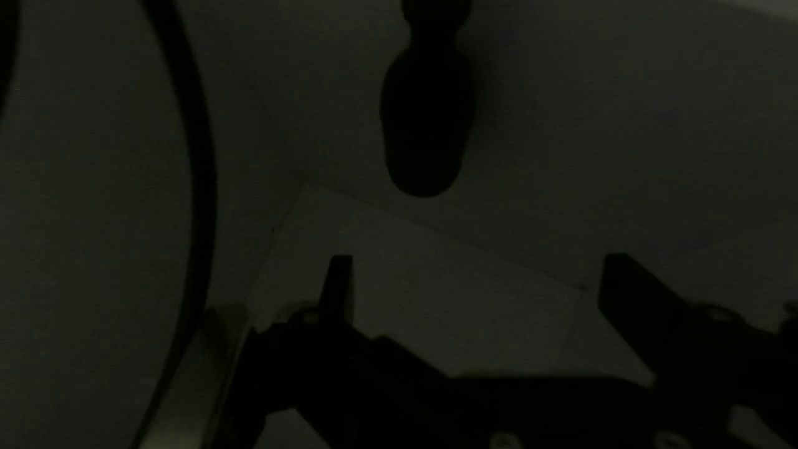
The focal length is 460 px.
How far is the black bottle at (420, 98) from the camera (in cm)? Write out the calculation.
True span ≈ 3.4 cm
Edge pixels: (379, 98), (475, 98)
Span in pixels = 475 - 379 = 96 px
Distance = focal length · true span / span in pixels = 460 · 3.4 / 96 = 16.3 cm
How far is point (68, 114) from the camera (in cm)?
15.8
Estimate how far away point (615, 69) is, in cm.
13.8
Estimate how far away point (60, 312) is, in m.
0.191
